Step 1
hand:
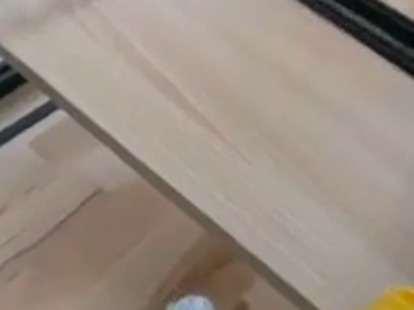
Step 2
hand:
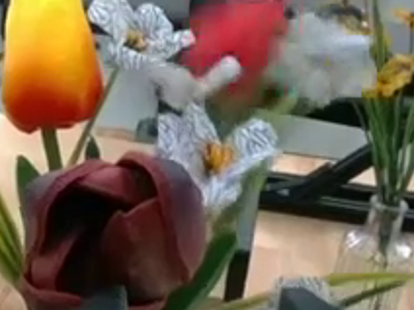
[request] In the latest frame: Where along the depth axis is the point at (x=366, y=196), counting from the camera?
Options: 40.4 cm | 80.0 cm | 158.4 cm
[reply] 80.0 cm
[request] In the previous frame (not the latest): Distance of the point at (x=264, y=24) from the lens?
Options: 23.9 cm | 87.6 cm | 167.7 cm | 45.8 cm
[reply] 45.8 cm
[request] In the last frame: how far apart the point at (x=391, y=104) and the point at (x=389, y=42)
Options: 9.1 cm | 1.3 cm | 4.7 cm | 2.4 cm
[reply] 4.7 cm
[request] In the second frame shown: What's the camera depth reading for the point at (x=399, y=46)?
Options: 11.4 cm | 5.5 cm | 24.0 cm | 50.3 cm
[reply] 50.3 cm
